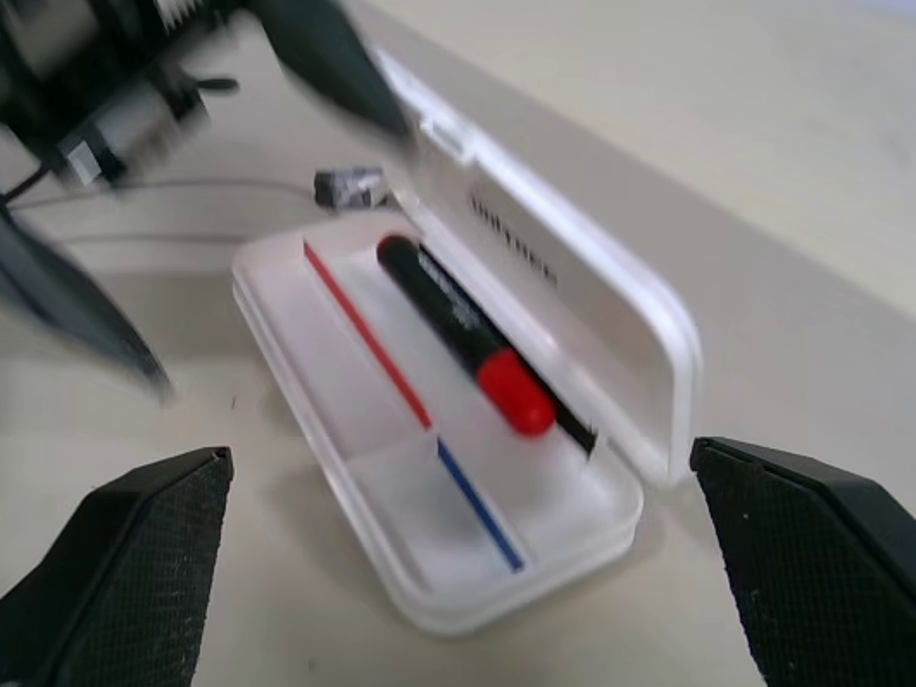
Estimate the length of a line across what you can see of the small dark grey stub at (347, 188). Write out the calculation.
Physical size ≈ 3.7 cm
Edge pixels: (315, 193), (387, 184)
Size in pixels = √((387 - 315)² + (193 - 184)²) = 73 px
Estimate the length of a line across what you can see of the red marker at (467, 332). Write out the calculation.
Physical size ≈ 1.8 cm
Edge pixels: (449, 347), (485, 318)
Size in pixels = √((485 - 449)² + (347 - 318)²) = 46 px
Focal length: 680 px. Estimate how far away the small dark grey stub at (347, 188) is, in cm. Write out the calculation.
Depth = focal length · physical size / size in pixels = 680 · 3.7 / 73 = 34.5 cm
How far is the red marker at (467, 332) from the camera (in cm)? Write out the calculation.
Depth = focal length · physical size / size in pixels = 680 · 1.8 / 46 = 26.6 cm
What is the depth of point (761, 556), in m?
0.083
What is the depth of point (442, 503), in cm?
22.4
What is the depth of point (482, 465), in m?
0.236
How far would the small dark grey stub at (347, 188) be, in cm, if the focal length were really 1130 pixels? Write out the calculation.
Depth = focal length · physical size / size in pixels = 1130 · 3.7 / 73 = 57.3 cm
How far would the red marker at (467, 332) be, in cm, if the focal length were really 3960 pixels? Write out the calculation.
Depth = focal length · physical size / size in pixels = 3960 · 1.8 / 46 = 155.0 cm
